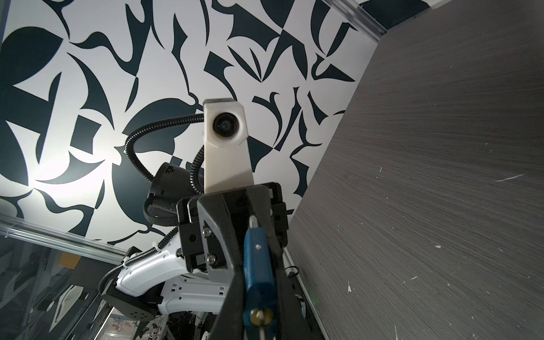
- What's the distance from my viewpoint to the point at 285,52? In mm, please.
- 626 mm
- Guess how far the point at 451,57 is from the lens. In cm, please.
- 37.1 cm
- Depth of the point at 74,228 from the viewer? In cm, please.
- 63.5 cm
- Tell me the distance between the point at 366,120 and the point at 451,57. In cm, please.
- 19.0 cm
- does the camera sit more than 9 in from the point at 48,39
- Yes
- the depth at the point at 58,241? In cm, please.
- 61.6 cm
